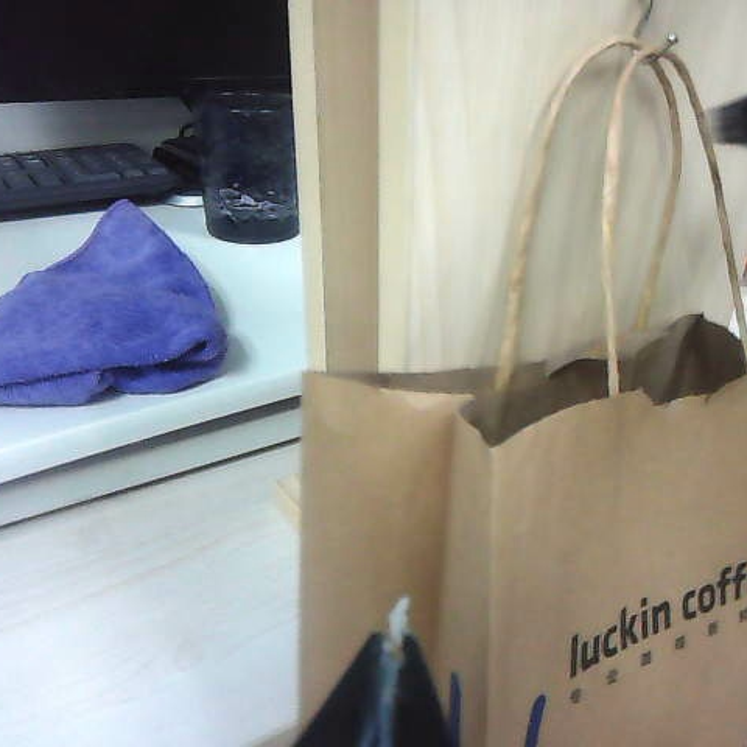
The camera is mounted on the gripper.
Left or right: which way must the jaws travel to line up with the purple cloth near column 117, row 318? Left!
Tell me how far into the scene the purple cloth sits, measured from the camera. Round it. It's 35 centimetres away.
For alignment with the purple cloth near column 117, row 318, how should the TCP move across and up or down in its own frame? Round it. You'd move 16 centimetres left and 6 centimetres down.
